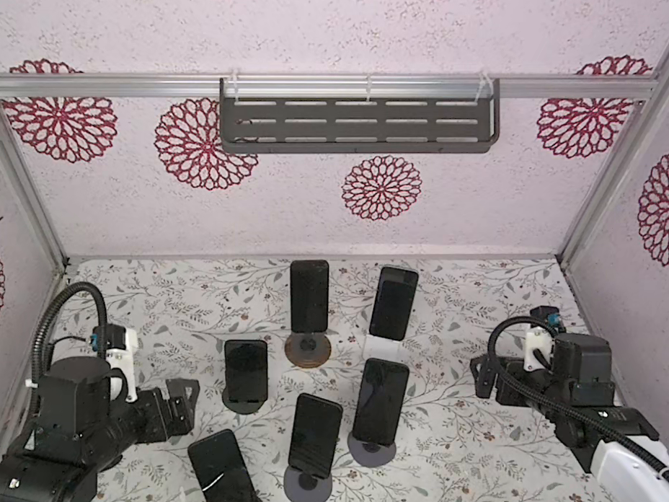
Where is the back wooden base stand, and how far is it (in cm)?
(305, 350), 107.4 cm
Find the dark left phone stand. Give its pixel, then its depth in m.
(241, 400), 0.962 m
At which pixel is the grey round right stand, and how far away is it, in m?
(368, 453), 0.937 m
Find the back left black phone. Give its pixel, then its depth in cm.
(309, 288), 99.4 cm
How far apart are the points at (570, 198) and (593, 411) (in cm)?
72.7
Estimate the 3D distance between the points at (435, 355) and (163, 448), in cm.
55.1
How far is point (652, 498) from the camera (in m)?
0.50
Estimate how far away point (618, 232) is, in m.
1.11
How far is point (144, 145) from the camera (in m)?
1.06
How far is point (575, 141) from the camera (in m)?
1.06
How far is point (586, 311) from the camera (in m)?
1.22
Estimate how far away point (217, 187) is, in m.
1.14
